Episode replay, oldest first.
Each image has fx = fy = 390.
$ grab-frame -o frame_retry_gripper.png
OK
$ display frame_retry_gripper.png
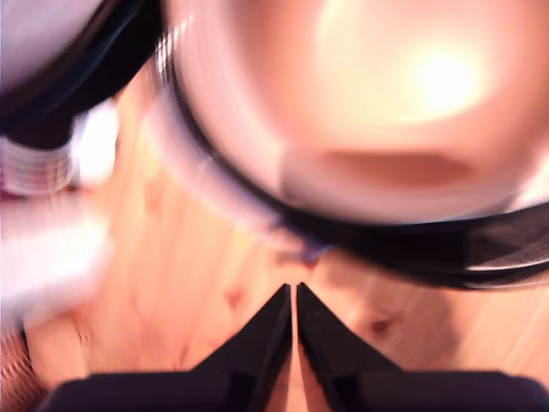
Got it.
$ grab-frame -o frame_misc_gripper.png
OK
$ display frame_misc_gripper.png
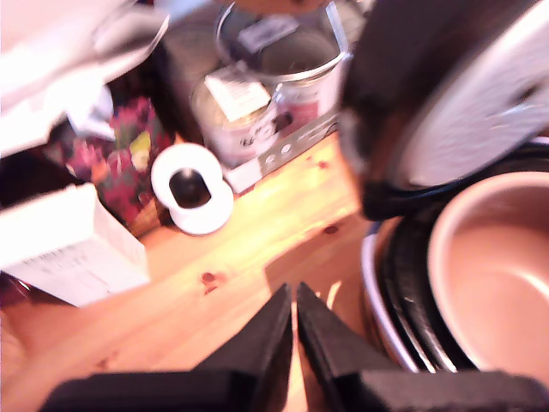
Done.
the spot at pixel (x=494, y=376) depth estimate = 5.5 cm
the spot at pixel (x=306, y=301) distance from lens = 11.5 cm
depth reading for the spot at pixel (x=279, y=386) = 9.9 cm
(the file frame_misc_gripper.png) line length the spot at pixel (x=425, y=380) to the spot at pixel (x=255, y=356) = 4.0 cm
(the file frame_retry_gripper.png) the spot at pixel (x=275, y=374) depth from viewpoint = 9.3 cm
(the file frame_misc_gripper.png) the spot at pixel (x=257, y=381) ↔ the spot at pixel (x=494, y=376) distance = 4.2 cm
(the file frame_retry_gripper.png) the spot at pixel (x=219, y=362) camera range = 8.3 cm
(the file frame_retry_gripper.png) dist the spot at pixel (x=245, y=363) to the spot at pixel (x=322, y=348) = 1.8 cm
